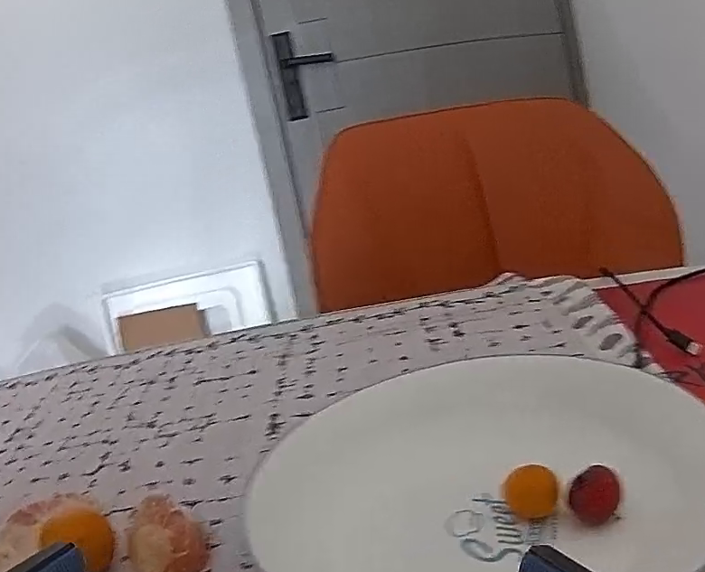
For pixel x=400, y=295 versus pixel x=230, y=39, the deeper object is pixel x=230, y=39.
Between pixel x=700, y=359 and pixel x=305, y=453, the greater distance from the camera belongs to pixel x=700, y=359.
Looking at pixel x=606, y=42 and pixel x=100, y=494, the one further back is pixel x=606, y=42.
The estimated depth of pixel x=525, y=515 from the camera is 0.268 meters.
